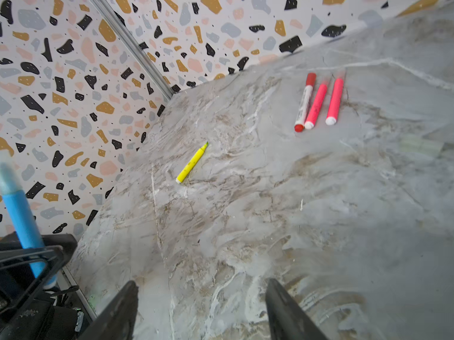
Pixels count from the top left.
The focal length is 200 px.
**Question:** The pink pen near (319, 98) won't move. To reach it, does the yellow pen near (198, 153) go up or down in the image?
**Answer:** up

**Question:** Direction check: does moving the translucent pen cap near (1, 163) to the yellow pen near (198, 153) mean going left or right in the image?
**Answer:** right

**Question:** do the fingertips undershoot the pink pen near (319, 98) when the gripper goes 0.75 m forward? Yes or no?
**Answer:** no

**Question:** In the wrist camera's frame, what's the left/right, up/down and forward/back translation from the translucent pen cap near (1, 163) to the pink pen near (319, 98)? Give it in m.
**Answer:** 0.391 to the right, then 0.125 up, then 0.199 forward

**Question:** Looking at the translucent pen cap near (1, 163), would the yellow pen near (198, 153) have to come closer to the camera or go farther from it to end up there?
**Answer:** closer

